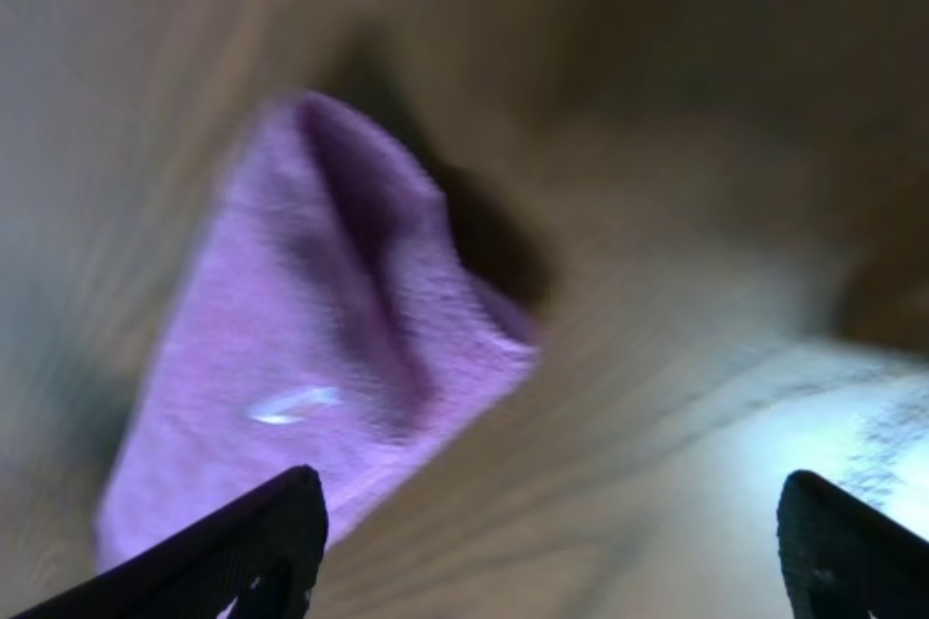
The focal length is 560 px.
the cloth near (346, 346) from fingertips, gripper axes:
5.0 cm to the left, 0.4 cm up, 5.1 cm forward
